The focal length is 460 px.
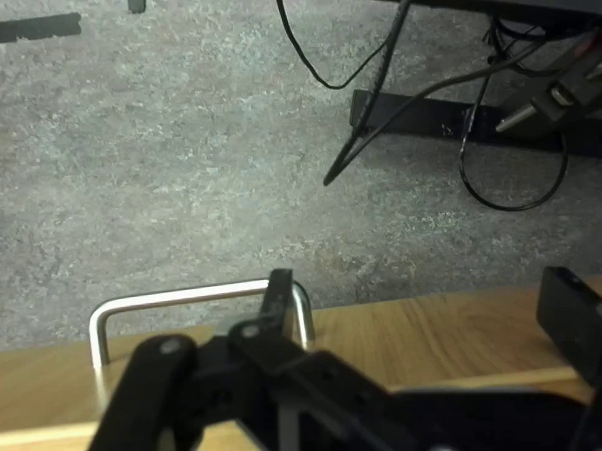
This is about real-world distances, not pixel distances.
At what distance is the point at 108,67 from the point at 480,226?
34.41 inches

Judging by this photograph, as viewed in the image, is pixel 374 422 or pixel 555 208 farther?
pixel 555 208

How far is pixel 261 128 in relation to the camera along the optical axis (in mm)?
997

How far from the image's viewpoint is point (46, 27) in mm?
1061

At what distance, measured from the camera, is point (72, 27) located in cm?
105.2

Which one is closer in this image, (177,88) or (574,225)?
(574,225)

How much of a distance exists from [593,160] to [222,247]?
31.09 inches

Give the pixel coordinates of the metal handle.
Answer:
(185, 295)

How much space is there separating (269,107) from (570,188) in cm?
64.7

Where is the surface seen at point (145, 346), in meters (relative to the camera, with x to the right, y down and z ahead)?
(-0.037, 0.028, 0.110)

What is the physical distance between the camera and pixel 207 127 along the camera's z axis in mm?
1011

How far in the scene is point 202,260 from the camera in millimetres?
1018

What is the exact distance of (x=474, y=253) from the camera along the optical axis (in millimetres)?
943

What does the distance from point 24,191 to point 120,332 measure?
1.254 feet

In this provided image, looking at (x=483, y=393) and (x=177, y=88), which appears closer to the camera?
(x=483, y=393)

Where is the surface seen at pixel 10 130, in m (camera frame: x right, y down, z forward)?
(-0.648, -0.213, 1.070)

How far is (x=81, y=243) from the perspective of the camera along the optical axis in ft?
3.436

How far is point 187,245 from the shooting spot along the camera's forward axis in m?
1.021
